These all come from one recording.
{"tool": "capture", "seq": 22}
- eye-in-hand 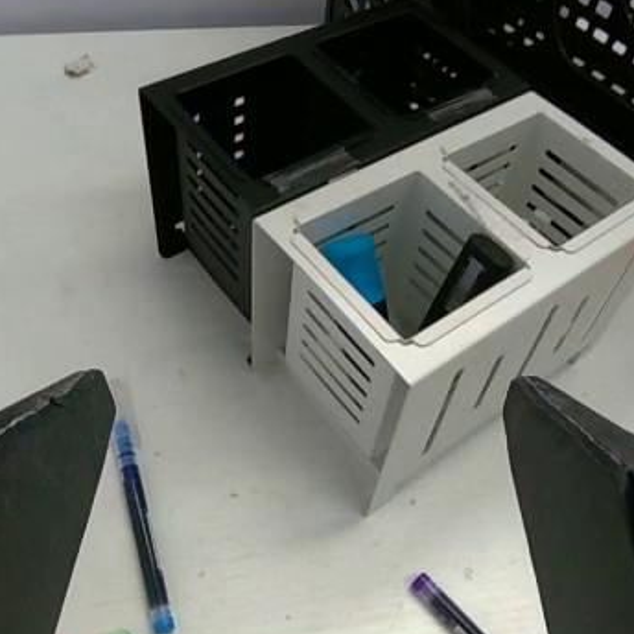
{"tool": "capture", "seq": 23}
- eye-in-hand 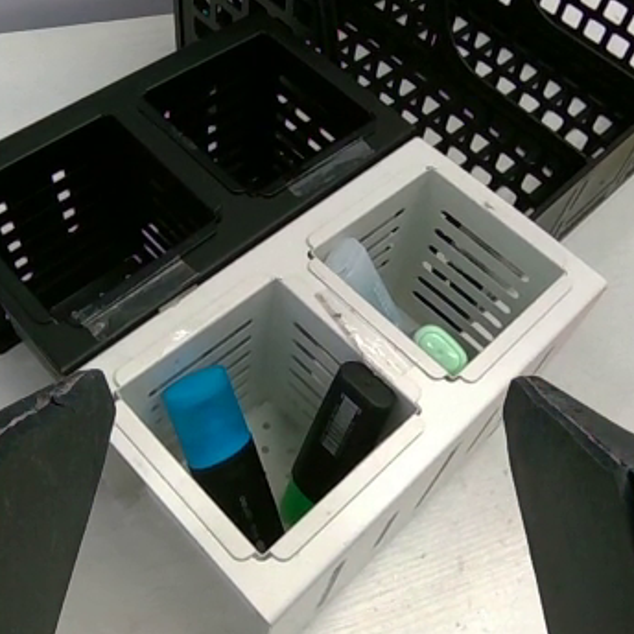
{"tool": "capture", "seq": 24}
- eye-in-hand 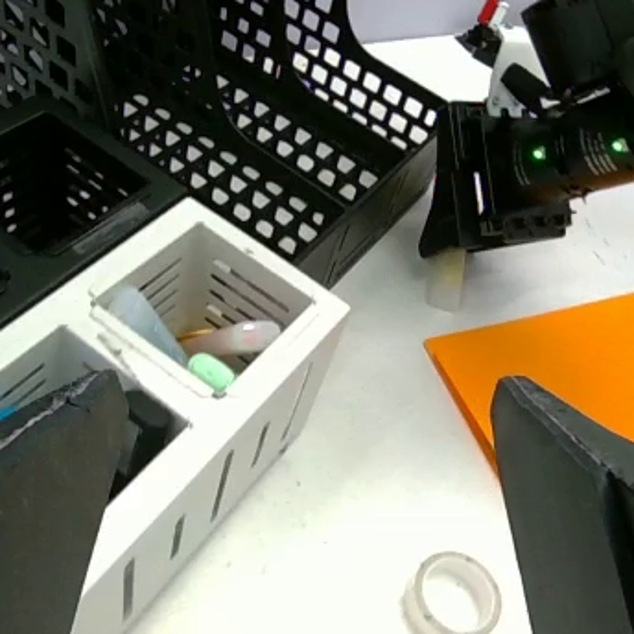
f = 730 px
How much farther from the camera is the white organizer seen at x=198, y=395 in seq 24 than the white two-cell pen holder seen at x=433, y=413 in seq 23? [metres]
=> 0.055 m
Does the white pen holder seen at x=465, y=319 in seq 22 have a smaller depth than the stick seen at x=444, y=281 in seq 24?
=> yes
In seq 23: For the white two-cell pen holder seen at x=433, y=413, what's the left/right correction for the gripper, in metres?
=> right by 0.041 m
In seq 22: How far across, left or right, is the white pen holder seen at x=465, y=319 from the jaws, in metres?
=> right by 0.060 m
